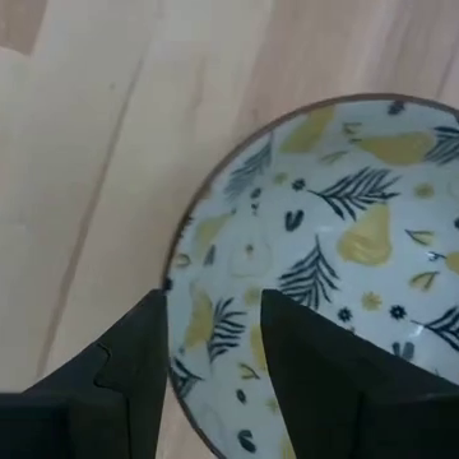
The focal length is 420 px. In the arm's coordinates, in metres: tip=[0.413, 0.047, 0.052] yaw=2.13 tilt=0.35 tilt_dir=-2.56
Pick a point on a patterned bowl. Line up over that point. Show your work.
Patterned bowl: pixel (375, 209)
Spot straight below the gripper: (206, 286)
Offset right in the picture ≈ 0.062 m
Offset up in the picture ≈ 0.026 m
Picture right, in the arm's axes = (cos(yaw), sin(yaw)) = (cos(2.13), sin(2.13)) = (-0.531, 0.848)
Picture up, in the arm's axes = (-sin(yaw), cos(yaw)) = (-0.848, -0.531)
Move = offset right · picture right + offset up · picture up = 0.062 · (-0.531, 0.848) + 0.026 · (-0.848, -0.531) = (-0.055, 0.039) m
Target = tip + move = (0.413, 0.047) + (-0.055, 0.039) = (0.358, 0.086) m
Length of the move = √((-0.055)² + 0.039²) = 0.067 m
Lined up to begin with (within 0.02 m)? 0.067 ≥ 0.02, so no
